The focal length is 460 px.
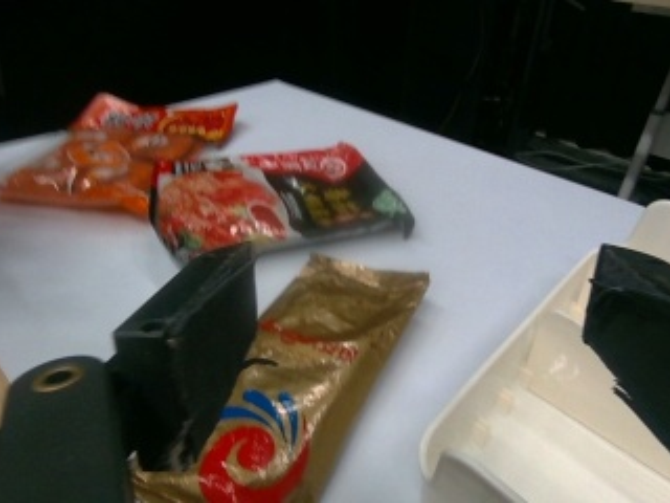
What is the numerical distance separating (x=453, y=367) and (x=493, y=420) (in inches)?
1.78

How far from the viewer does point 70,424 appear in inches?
2.12

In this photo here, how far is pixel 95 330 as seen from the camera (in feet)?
1.017

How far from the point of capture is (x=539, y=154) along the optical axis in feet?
6.724

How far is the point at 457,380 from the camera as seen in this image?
271 millimetres

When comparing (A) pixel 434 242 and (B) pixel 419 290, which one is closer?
(B) pixel 419 290

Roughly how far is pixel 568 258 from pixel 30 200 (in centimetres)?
48.6

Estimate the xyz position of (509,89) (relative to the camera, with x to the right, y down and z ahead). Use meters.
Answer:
(0.733, -0.680, 1.843)

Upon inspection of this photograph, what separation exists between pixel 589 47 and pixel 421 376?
2172 millimetres

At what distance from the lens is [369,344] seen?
26.2 centimetres

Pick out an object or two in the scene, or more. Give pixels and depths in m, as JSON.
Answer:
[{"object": "white bench", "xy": [497, 229], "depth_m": 0.408}]

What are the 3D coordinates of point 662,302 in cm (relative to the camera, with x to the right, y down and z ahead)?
(5.1, 0.8, 6.6)

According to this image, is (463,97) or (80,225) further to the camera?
(463,97)

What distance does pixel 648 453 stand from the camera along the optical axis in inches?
8.38

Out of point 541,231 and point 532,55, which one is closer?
point 541,231

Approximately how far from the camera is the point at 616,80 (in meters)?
1.878

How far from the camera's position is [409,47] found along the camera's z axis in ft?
4.950

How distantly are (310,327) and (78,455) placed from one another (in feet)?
0.741
